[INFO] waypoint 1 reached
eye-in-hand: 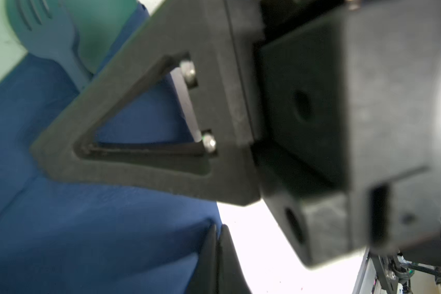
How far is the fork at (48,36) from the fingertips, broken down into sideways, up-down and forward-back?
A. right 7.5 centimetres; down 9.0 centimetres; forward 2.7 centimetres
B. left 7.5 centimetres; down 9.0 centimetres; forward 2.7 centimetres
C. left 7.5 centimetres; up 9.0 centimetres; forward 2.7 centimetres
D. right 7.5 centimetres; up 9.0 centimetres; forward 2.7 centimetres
C
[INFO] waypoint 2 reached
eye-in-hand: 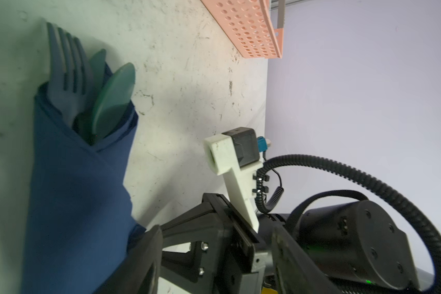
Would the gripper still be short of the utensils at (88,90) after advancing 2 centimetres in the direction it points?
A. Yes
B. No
A
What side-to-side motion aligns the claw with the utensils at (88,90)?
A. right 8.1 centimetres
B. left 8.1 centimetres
B
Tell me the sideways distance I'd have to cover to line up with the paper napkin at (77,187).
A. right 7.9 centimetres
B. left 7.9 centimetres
B
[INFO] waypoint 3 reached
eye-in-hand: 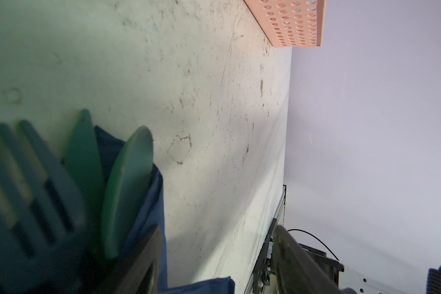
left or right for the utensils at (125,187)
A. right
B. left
B
